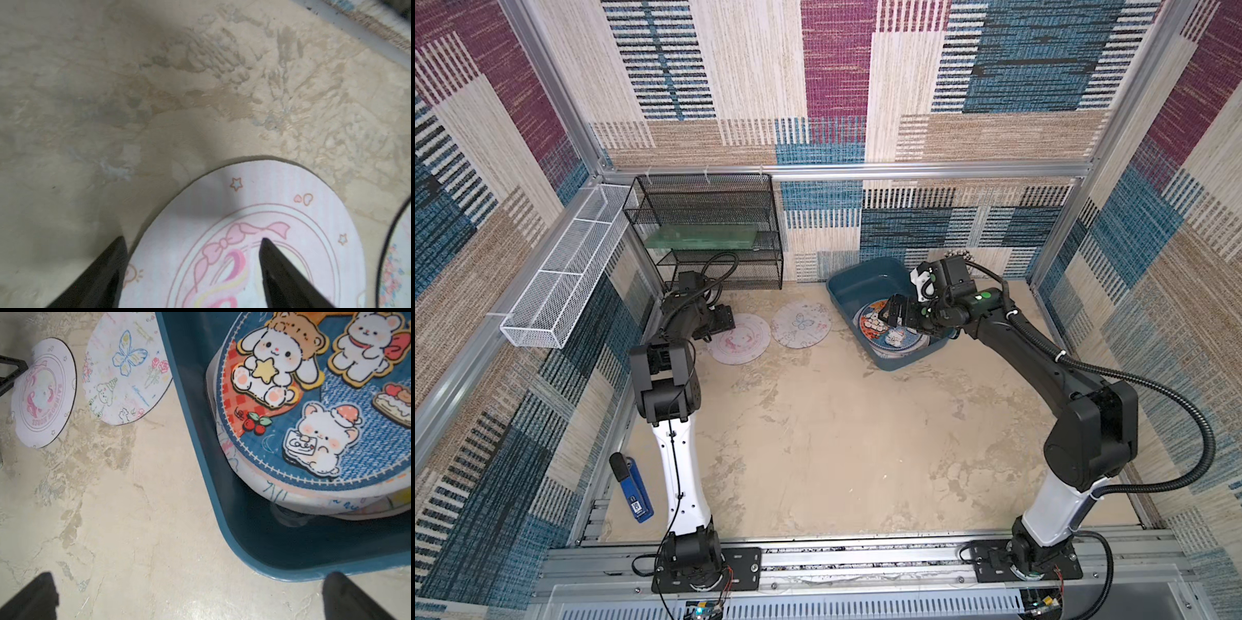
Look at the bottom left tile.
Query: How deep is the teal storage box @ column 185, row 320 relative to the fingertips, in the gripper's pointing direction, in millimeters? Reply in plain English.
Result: Moving straight along its axis, the tool tip reaches the level of the teal storage box @ column 185, row 320 after 275 millimeters.
